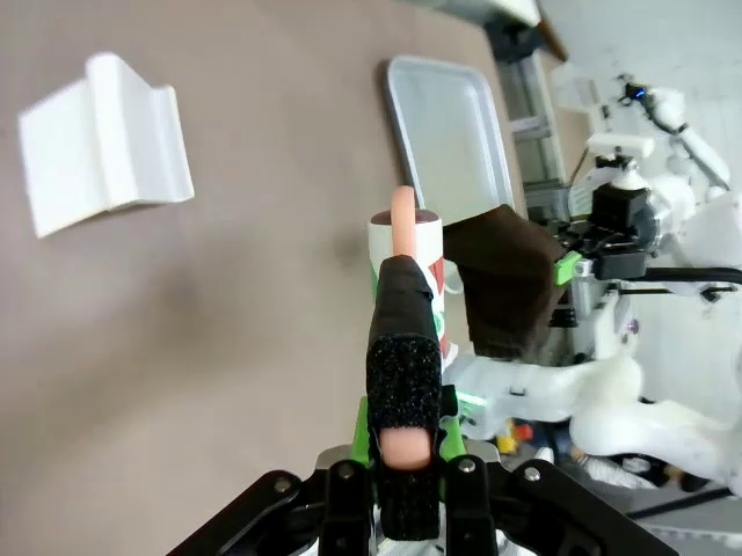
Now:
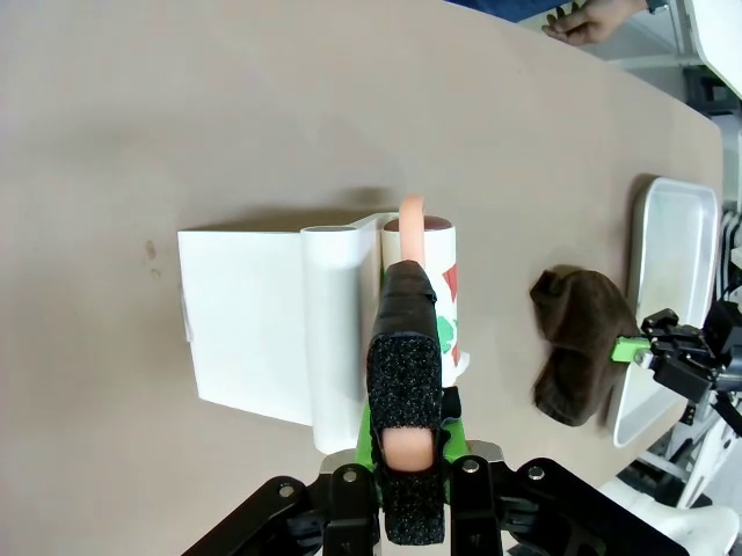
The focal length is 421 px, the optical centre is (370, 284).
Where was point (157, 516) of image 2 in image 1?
[21, 373]
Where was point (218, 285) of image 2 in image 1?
[44, 139]
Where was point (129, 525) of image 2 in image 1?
[0, 390]
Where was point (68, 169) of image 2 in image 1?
out of view
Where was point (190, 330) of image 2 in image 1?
[29, 186]
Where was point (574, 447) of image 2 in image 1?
hidden
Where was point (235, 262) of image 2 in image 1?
[53, 117]
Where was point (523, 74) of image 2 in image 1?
out of view
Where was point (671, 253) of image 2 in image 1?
[446, 123]
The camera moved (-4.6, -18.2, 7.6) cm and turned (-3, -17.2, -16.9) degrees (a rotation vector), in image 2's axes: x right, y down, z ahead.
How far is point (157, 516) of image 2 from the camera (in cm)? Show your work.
Same point in image 1: (21, 373)
Lens distortion: too large to triangulate
Estimated depth ≈ 24.3 cm
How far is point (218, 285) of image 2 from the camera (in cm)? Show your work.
Same point in image 1: (44, 139)
Lens distortion: too large to triangulate
Estimated depth ≈ 21.2 cm
